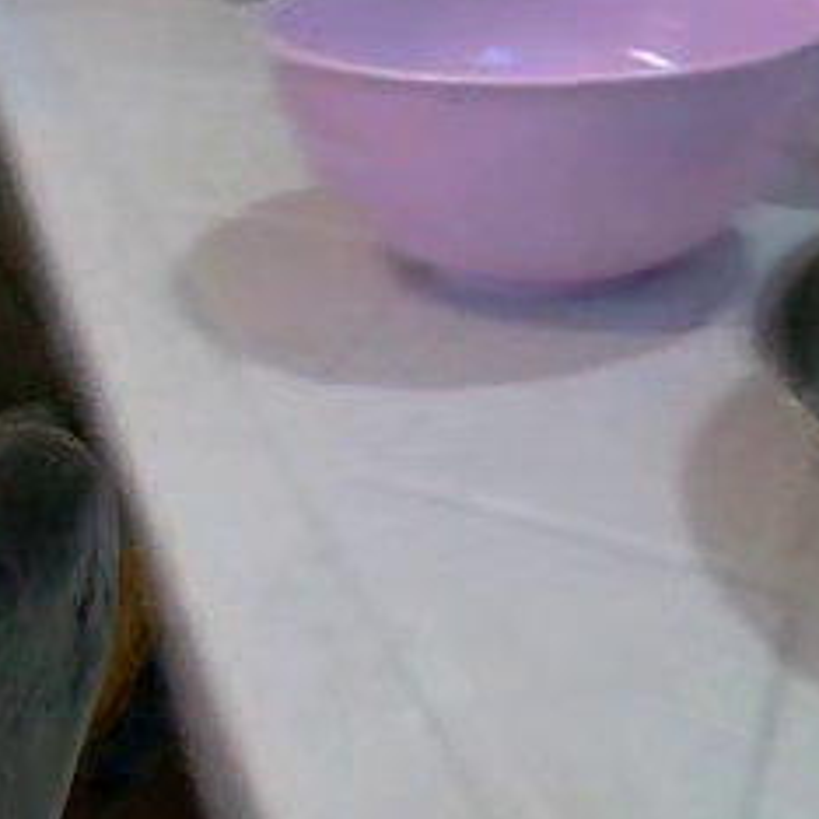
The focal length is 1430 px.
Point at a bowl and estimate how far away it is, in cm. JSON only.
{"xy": [530, 113], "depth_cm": 29.6}
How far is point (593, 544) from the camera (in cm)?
25.4
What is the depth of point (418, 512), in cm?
26.4
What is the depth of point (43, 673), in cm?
8.5
